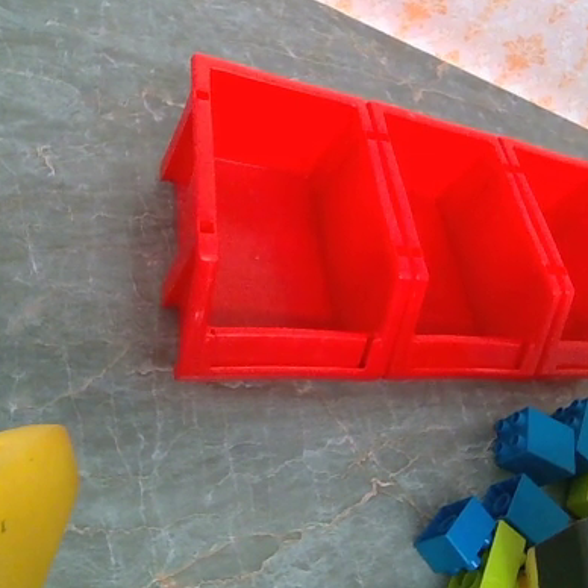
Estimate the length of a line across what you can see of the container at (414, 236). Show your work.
Actual size ≈ 18.3 cm
Edges: (414, 112), (414, 378)
Size in pixels = 378 - 112 = 266 px
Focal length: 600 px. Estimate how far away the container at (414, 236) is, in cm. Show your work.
Distance from the camera = focal length × actual size / size in pixels = 600 × 18.3 / 266 = 41.3 cm
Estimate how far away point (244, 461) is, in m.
0.312
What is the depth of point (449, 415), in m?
0.393
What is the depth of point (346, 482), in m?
0.333
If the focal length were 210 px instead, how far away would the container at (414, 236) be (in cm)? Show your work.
Distance from the camera = focal length × actual size / size in pixels = 210 × 18.3 / 266 = 14.4 cm
